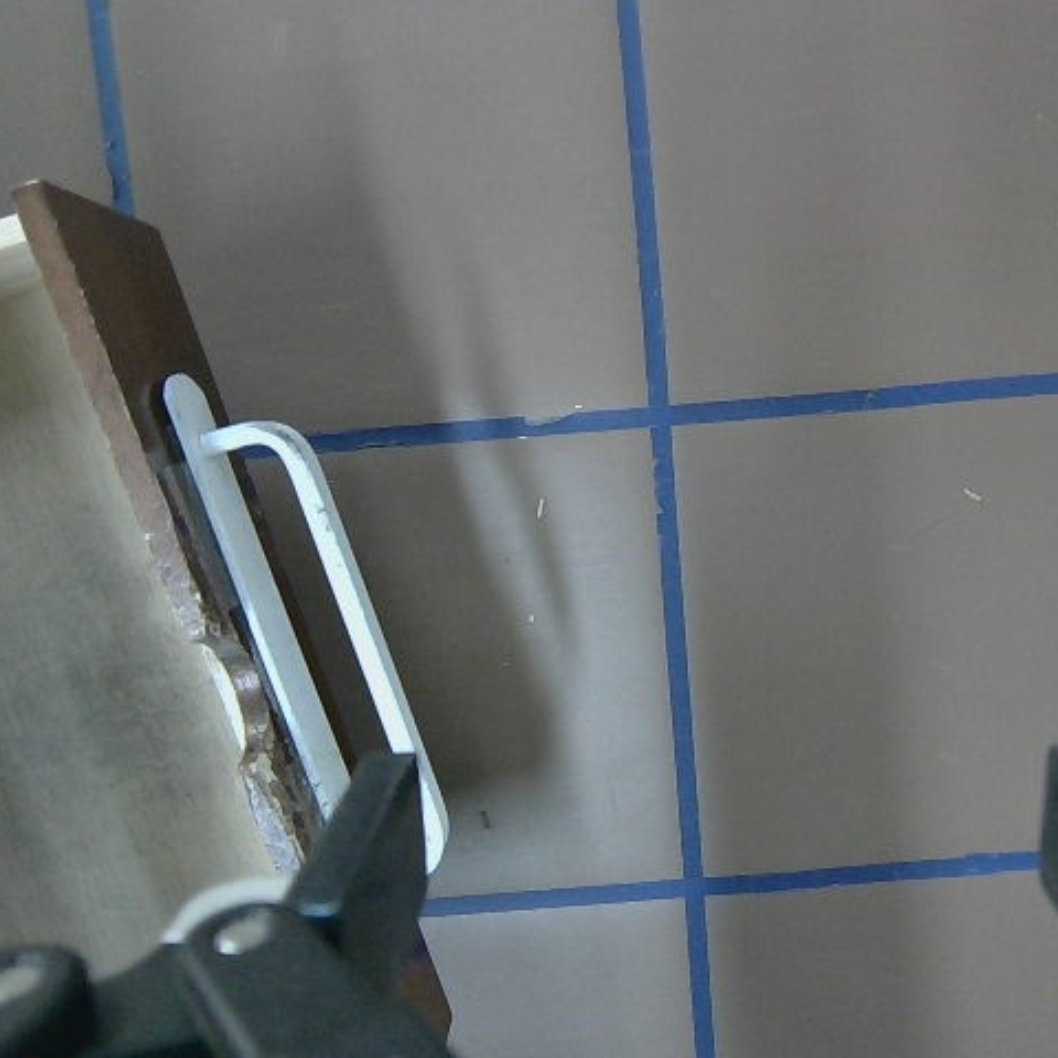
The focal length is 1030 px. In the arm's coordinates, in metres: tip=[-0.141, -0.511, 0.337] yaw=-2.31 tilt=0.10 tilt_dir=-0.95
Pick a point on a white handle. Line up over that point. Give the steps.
White handle: pixel (206, 441)
Spot straight below the gripper: (683, 530)
Gap right in the picture ≈ -0.154 m
Gap up in the picture ≈ 0.048 m
Picture right, in the arm's axes = (cos(yaw), sin(yaw)) = (cos(-2.31), sin(-2.31)) = (-0.674, -0.739)
Picture up, in the arm's axes = (-sin(yaw), cos(yaw)) = (0.739, -0.674)
Move = gap right × picture right + gap up × picture up = -0.154 × (-0.674, -0.739) + 0.048 × (0.739, -0.674) = (0.139, 0.081) m
Goal = tip + move = (-0.141, -0.511) + (0.139, 0.081) = (-0.002, -0.430) m
Length of the move = √(0.139² + 0.081²) = 0.161 m
Lined up already (within 0.02 m)? 0.161 ≥ 0.02, so no
